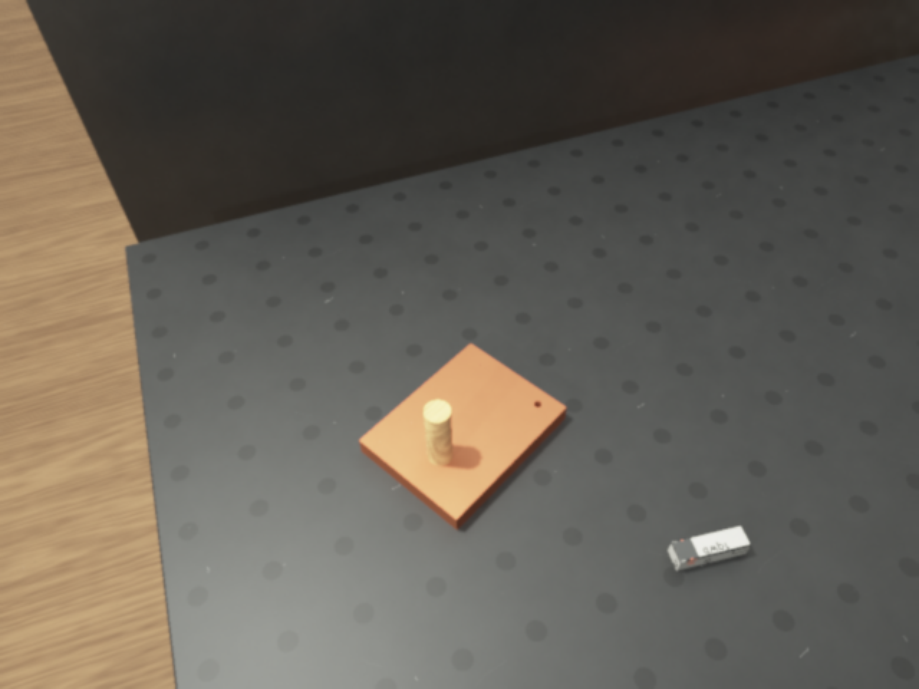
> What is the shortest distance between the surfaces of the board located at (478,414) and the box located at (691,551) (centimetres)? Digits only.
13.6
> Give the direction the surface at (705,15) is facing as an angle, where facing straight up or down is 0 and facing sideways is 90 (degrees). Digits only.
90
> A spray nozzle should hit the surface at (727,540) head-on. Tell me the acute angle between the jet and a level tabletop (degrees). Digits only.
90
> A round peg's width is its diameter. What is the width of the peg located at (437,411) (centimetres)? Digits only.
2.1
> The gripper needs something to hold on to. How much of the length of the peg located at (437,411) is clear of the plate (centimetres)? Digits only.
6.3
